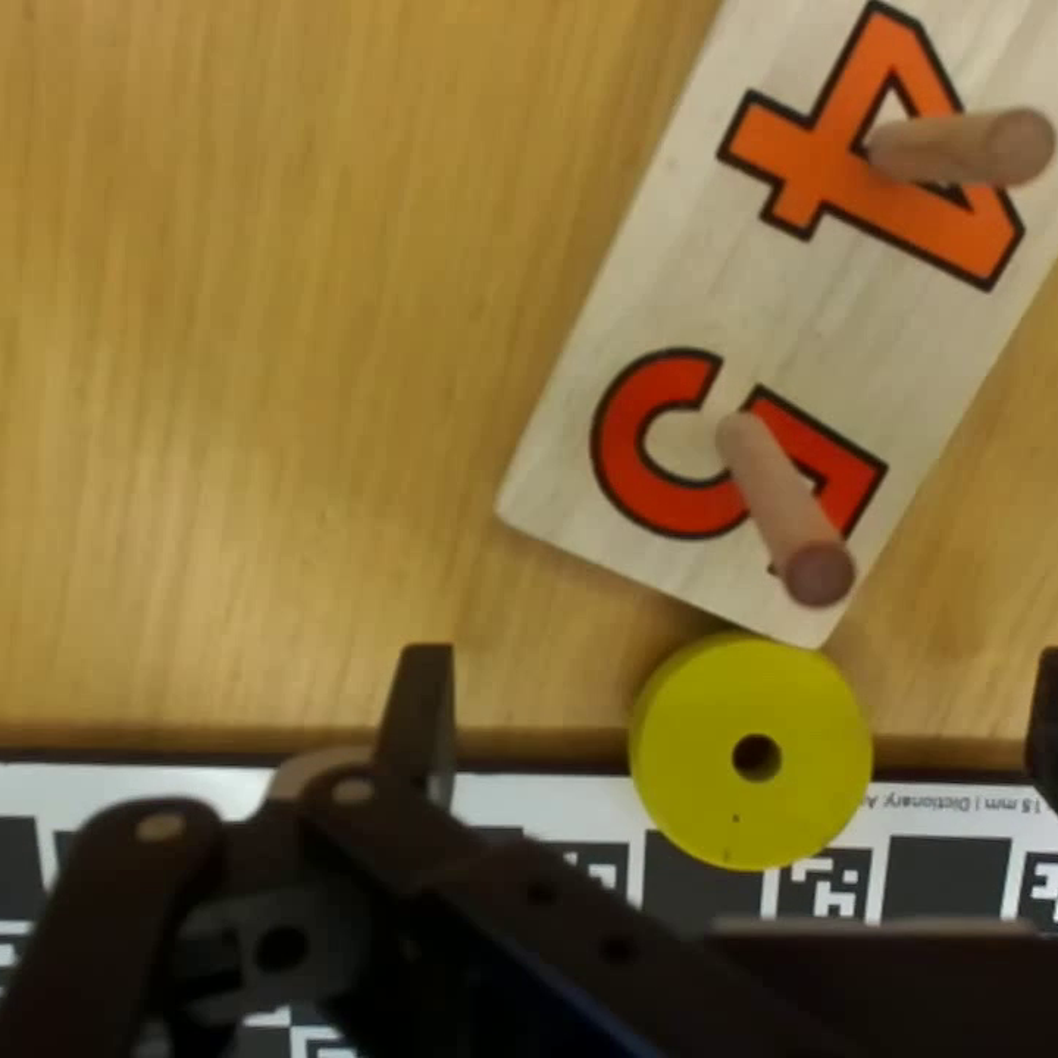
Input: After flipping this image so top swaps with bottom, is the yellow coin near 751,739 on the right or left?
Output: Right.
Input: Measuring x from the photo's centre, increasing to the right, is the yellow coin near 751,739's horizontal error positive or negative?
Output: Positive.
